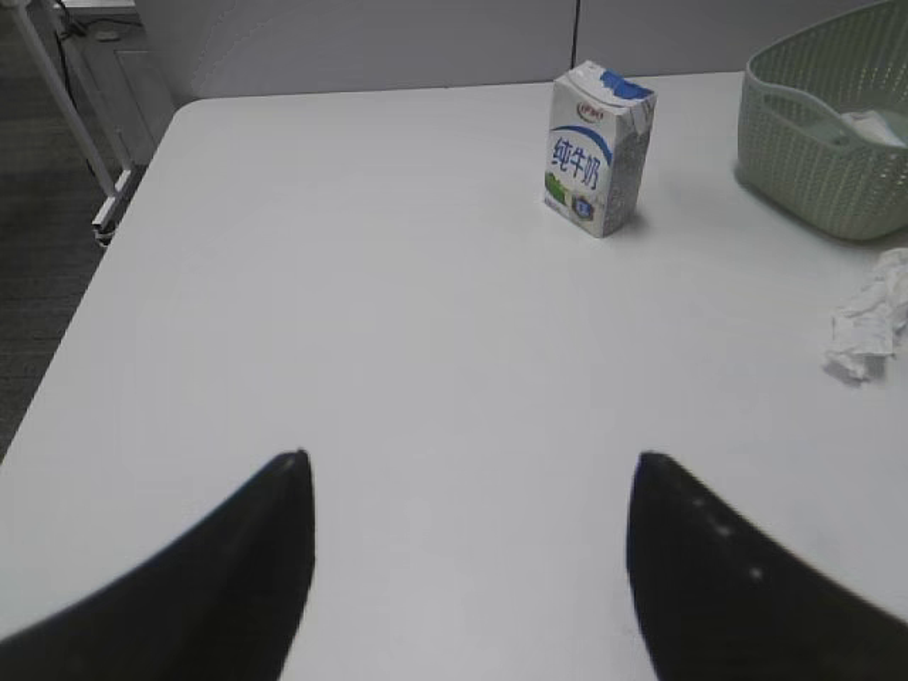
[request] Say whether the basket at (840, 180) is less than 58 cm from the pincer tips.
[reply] Yes
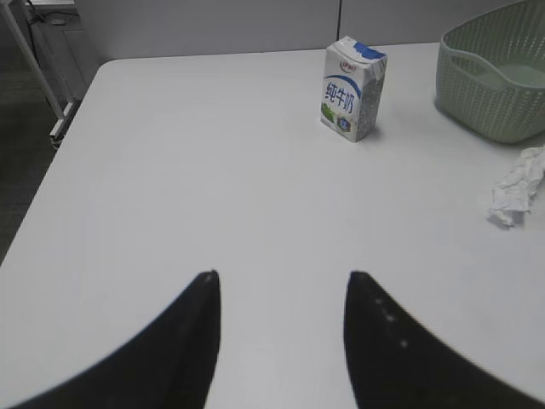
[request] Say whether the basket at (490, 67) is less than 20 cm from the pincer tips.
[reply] No
